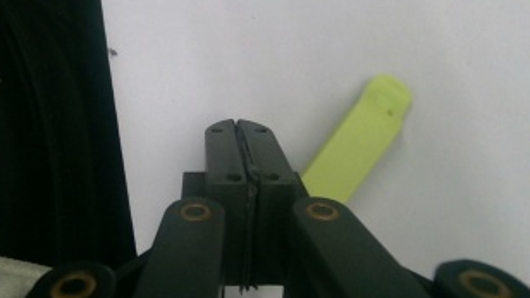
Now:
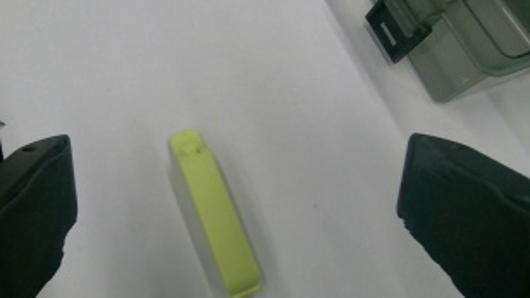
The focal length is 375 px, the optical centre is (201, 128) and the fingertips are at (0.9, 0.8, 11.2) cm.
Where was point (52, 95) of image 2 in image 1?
[177, 19]
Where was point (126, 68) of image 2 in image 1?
out of view
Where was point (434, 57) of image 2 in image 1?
out of view
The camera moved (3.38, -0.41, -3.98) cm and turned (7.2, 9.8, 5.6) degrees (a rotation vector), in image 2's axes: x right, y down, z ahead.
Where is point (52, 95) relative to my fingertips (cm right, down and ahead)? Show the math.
In image 1: (177, 19)
Lens distortion: small
Corrected for the turn = (177, 19) rotated by (-7.2, -9.8, -5.6) degrees = (104, 72)
Disparity in x = 104 - 52 = 52 px
Pixels from centre = 104 - 201 = -97 px
Depth = (focal length × move right - pixels from centre × move ahead) / disparity = (375 × 3.38 - (-97) × (-3.98)) / 52 = (1267.5 - 386.06) / 52 = 881.44 / 52 = 17.0 cm
Right of the camera = (x - centre x) × depth / focal length = (52 - 201) × 17.0 / 375 = -6.8 cm
Down from the camera = (y - centre y) × depth / focal length = (95 - 128) × 17.0 / 375 = -1.5 cm
Offset = (right, down, depth) - fingertips = (-6.8, -1.5, 17.0) - (0.9, 0.8, 11.2) = (-7.7, -2.3, 5.8) cm
Would the fingertips close on that exact spot? no
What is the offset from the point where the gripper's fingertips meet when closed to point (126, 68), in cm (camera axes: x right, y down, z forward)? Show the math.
In image 1: out of view, so can't triangulate
Depth ≈ 17.1 cm
Right of the camera = (x - centre x) × depth / focal length = (126 - 201) × 17.1 / 375 = -3.4 cm
Down from the camera = (y - centre y) × depth / focal length = (68 - 128) × 17.1 / 375 = -2.7 cm
Offset = (right, down, depth) - fingertips = (-3.4, -2.7, 17.1) - (0.9, 0.8, 11.2) = (-4.3, -3.5, 5.9) cm
Would the fingertips close on that exact spot? no
